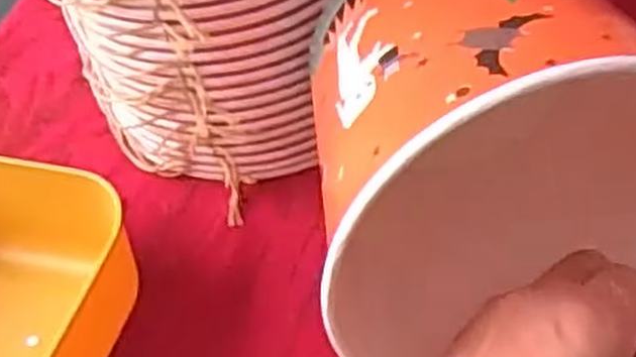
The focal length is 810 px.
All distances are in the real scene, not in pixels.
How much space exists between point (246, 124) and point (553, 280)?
16.8 centimetres

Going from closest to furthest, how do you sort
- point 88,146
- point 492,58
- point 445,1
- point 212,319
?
point 492,58 → point 445,1 → point 212,319 → point 88,146

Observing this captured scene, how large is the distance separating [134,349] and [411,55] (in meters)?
0.19

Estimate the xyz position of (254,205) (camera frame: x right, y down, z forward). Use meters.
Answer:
(-0.031, 0.013, 0.419)

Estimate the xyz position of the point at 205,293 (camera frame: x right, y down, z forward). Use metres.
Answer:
(-0.052, 0.054, 0.393)

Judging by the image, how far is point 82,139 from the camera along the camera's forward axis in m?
0.47

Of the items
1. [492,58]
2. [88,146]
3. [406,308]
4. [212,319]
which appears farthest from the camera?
[88,146]

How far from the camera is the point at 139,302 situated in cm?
39.0

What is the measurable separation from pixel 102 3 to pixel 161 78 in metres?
0.05

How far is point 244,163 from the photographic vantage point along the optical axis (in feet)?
1.35

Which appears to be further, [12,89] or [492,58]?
[12,89]

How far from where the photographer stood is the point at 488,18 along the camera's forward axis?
0.860 feet

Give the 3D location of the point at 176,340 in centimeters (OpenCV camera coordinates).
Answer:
(-6.3, 7.2, 37.9)

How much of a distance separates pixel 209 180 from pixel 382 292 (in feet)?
0.47

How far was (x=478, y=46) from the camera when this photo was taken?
24.9 centimetres

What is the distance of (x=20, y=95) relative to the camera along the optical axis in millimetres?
508

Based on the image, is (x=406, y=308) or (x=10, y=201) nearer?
(x=406, y=308)

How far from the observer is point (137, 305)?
388mm

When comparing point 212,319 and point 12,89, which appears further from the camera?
point 12,89

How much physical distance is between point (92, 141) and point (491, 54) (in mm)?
288

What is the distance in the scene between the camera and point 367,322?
32.7cm

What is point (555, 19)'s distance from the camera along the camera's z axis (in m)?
0.26
